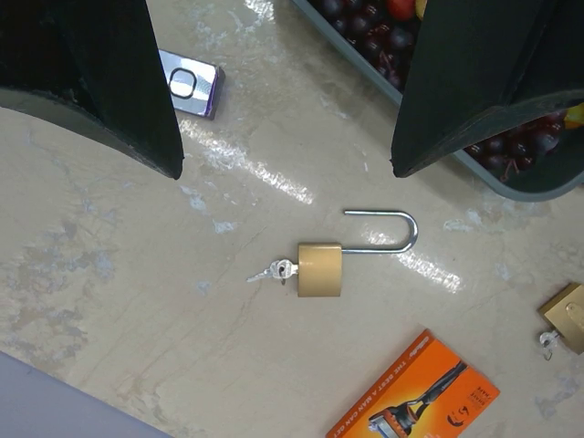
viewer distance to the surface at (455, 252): 15.2 in
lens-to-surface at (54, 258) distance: 15.1 in
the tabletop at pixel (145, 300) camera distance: 15.3 in
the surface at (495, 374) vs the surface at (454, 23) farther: the surface at (495, 374)
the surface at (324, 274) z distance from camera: 14.6 in
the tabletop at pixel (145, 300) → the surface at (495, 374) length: 15.9 in
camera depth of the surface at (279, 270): 14.9 in
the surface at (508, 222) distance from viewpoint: 15.0 in
